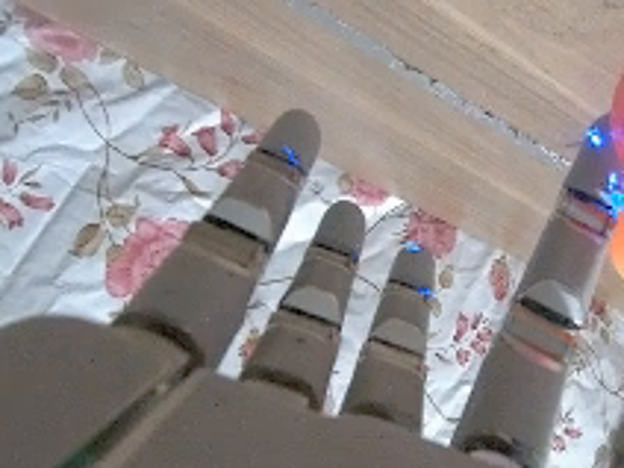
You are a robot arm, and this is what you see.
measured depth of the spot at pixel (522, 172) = 471 millimetres.
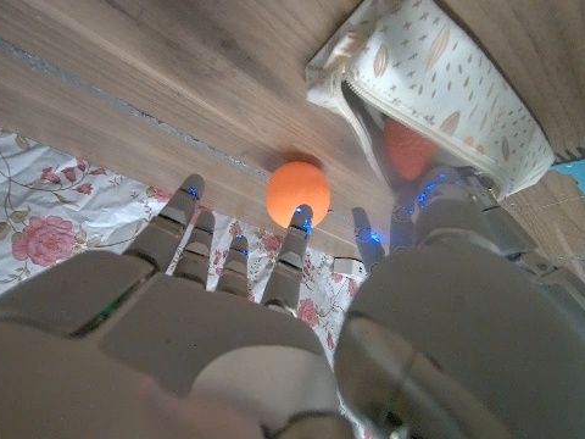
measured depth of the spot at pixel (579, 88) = 184 millimetres.
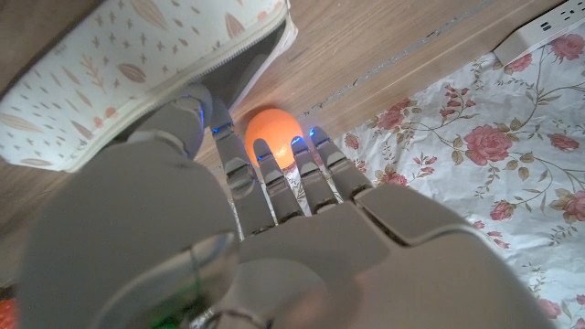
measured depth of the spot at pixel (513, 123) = 429 millimetres.
